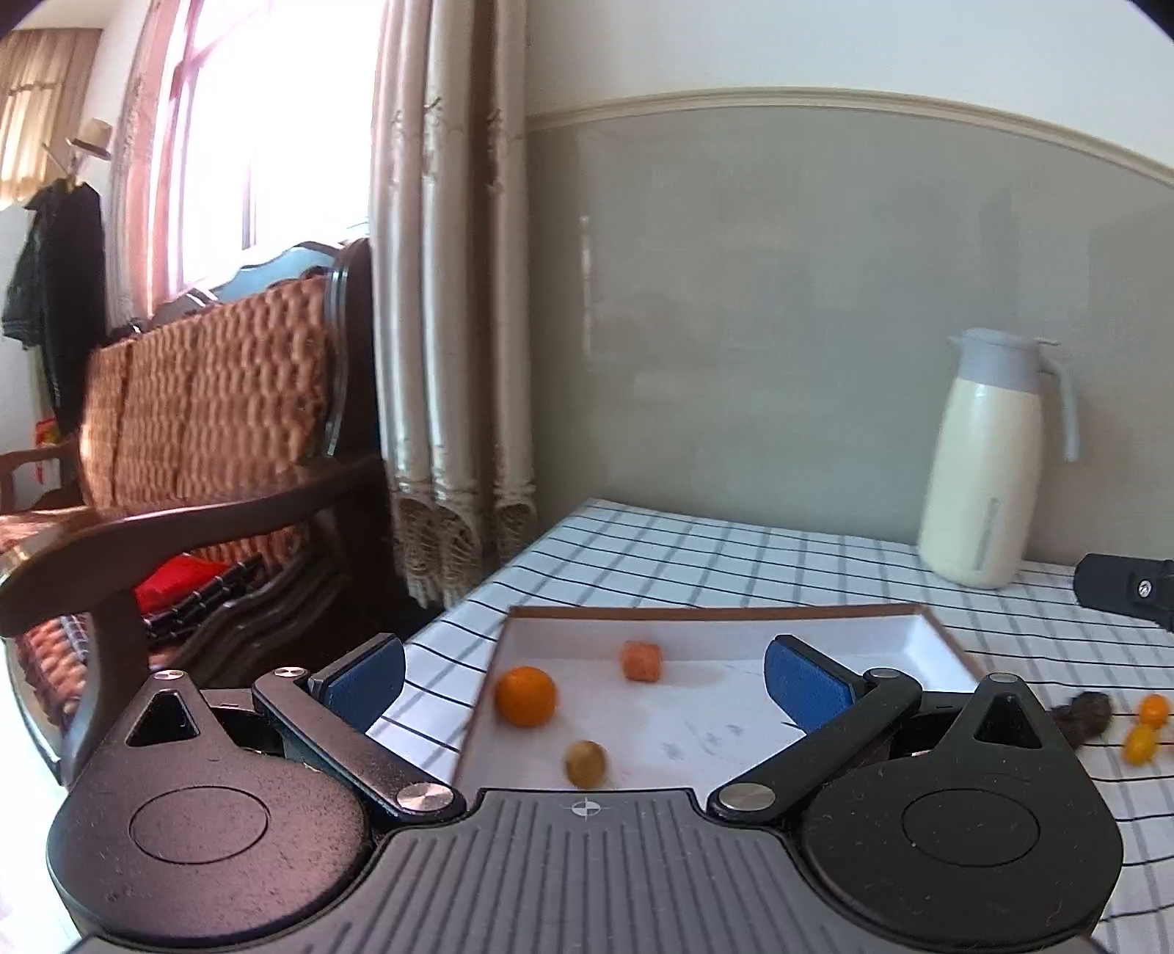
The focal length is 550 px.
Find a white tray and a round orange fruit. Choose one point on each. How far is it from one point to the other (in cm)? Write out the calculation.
White tray: pixel (706, 723), depth ≈ 32.8 cm
Round orange fruit: pixel (523, 697), depth ≈ 31.8 cm
Gap across the image ≈ 11.8 cm
Depth gap = 32.8 - 31.8 = 1.0 cm
Total distance = sqrt(gap across the image^2 + depth gap^2) = sqrt(11.8^2 + 1.0^2) = 11.8 cm
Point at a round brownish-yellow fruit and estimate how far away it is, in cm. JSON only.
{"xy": [585, 759], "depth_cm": 27.4}
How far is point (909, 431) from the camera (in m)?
0.566
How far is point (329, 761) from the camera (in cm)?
6.6
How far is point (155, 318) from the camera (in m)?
1.066
